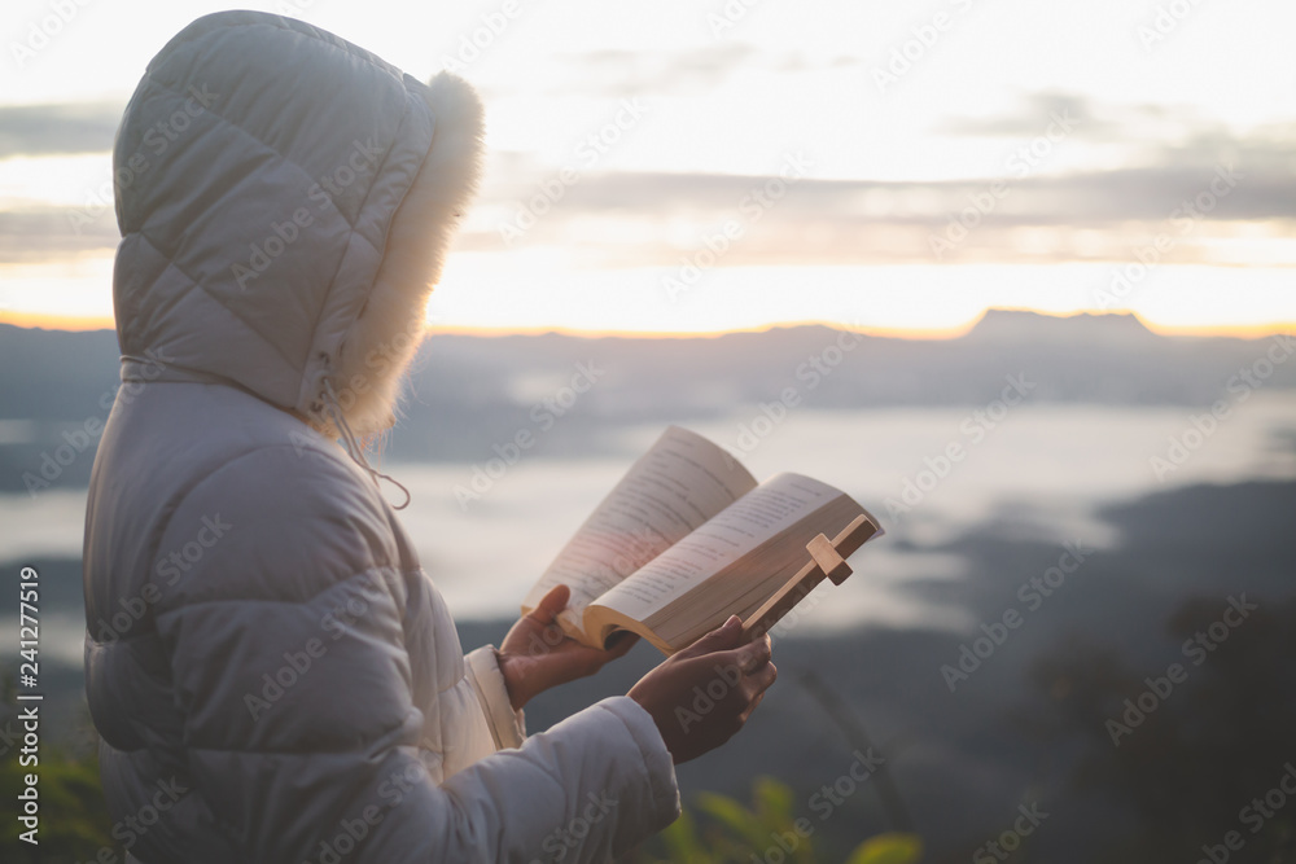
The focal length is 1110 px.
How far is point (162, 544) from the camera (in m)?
0.638
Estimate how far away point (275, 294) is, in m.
0.712
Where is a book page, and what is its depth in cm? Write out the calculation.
Location: (721, 543)
Edges: (609, 608), (824, 483)
Span in pixels = √((824 - 609)² + (608 - 483)²) = 249 px
Real span ≈ 19.5 cm
Distance from the camera = focal length · real span / span in pixels = 1110 · 19.5 / 249 = 86.9 cm
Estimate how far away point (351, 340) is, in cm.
76.1
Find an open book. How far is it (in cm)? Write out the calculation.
Location: (688, 545)
Edges: (522, 608), (839, 491)
Span in pixels = √((839 - 522)² + (608 - 491)²) = 338 px
Real span ≈ 27.3 cm
Distance from the camera = focal length · real span / span in pixels = 1110 · 27.3 / 338 = 89.7 cm
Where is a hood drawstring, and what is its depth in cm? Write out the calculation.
Location: (357, 447)
Edges: (324, 378), (402, 509)
Span in pixels = √((402 - 324)² + (509 - 378)²) = 152 px
Real span ≈ 10.3 cm
Distance from the camera = focal length · real span / span in pixels = 1110 · 10.3 / 152 = 75.2 cm
